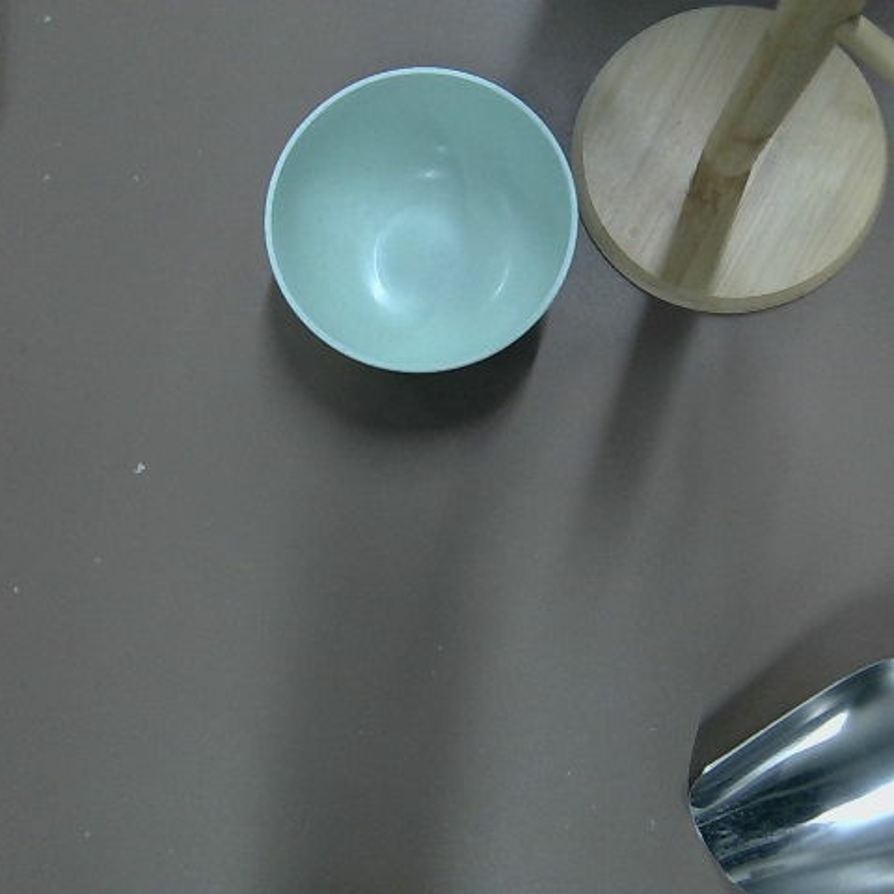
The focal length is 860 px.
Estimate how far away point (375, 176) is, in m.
0.406
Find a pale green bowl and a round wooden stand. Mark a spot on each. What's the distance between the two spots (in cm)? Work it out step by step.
Pale green bowl: at (421, 218), depth ≈ 41.7 cm
Round wooden stand: at (734, 161), depth ≈ 39.1 cm
Offset in the image plane ≈ 14.5 cm
Depth offset = 41.7 - 39.1 = 2.6 cm
Distance = sqrt(offset in the image plane^2 + depth offset^2) = sqrt(14.5^2 + 2.6^2) = 14.7 cm
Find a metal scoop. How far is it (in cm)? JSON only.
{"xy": [885, 783], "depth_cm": 37.8}
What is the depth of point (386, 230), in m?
0.415
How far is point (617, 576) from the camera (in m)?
0.408
